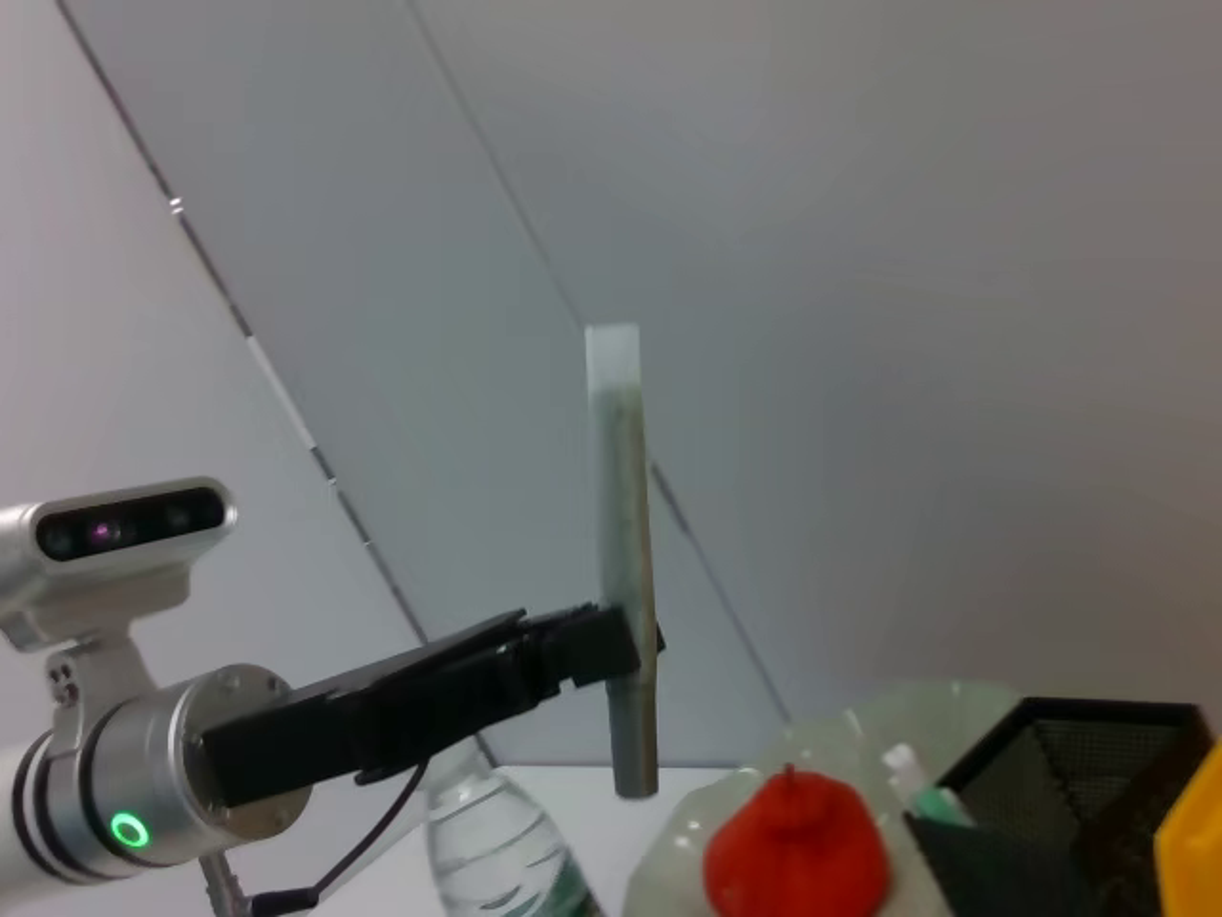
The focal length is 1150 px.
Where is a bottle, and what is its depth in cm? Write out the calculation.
Pixel: (503, 860)
Edge pixels: (435, 878), (548, 820)
Apparent size = √((548 − 435)² + (878 − 820)²) = 127 px
True size ≈ 5.5 cm
Depth = focal length × true size / apparent size = 1150 × 5.5 / 127 = 49.8 cm
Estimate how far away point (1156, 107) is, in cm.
40.0
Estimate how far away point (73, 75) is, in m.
0.939
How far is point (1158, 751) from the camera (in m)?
0.378
